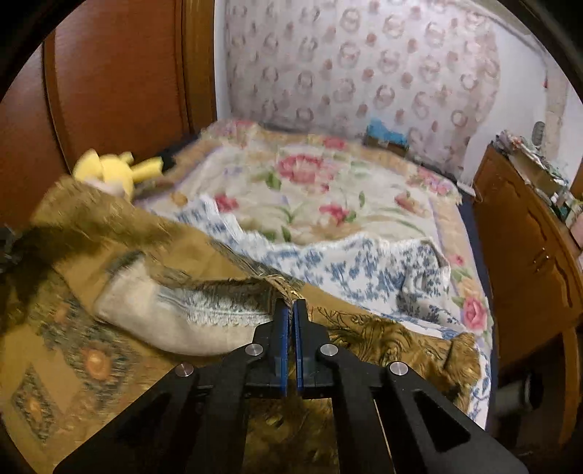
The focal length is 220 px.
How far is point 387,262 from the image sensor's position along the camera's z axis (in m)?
0.572

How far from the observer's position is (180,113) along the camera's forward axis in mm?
900

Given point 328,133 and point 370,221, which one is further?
point 328,133

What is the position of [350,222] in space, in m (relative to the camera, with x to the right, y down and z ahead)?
(0.203, -0.098, 0.746)

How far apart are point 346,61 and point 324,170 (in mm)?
1100

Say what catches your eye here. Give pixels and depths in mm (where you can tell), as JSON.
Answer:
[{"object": "blue-and-white cloth", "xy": [364, 270]}, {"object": "wooden cabinet", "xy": [528, 248]}, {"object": "floral bedspread", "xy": [310, 190], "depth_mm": 855}]

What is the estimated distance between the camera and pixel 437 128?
128.6 cm

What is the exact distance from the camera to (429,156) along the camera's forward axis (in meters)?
1.462

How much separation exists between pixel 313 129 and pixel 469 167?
134.8 centimetres

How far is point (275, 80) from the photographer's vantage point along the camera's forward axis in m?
1.506

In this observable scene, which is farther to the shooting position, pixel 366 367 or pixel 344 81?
pixel 344 81

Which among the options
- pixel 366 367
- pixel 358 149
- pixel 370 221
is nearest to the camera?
pixel 366 367

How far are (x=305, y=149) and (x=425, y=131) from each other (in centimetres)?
104.9

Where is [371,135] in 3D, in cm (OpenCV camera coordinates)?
(62.8, -89.9, 152.7)

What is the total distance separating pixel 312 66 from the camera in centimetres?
133.3

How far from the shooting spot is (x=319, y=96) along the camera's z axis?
4.931ft

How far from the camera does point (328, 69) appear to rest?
4.305ft

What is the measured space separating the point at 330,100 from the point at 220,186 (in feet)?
4.183
